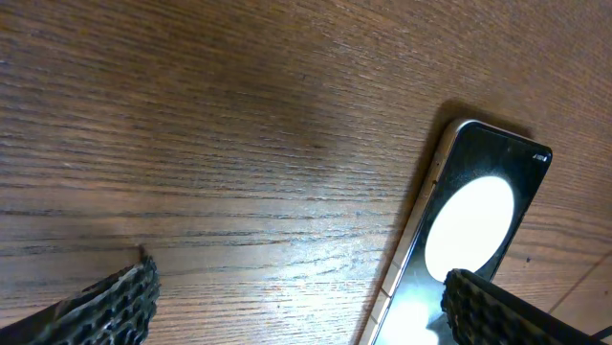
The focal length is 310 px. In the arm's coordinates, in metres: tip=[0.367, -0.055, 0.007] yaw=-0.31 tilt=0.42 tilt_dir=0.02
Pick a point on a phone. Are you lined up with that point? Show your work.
Phone: pixel (490, 164)
Where the gripper would land: (281, 248)
Offset right in the picture ~ 0.092 m
Offset up in the picture ~ 0.024 m
Picture right, in the arm's axes = (cos(yaw), sin(yaw)) = (cos(-0.31), sin(-0.31)) = (0.952, -0.305)
Picture up, in the arm's axes = (-sin(yaw), cos(yaw)) = (0.305, 0.952)
Move = offset right * picture right + offset up * picture up = 0.092 * (0.952, -0.305) + 0.024 * (0.305, 0.952) = (0.095, -0.005) m
Goal = tip + move = (0.367, -0.055) + (0.095, -0.005) = (0.462, -0.060) m
Length of the move = sqrt(0.095**2 + (-0.005)**2) = 0.095 m
Lined up (within 0.02 m)? 0.095 >= 0.02, so no
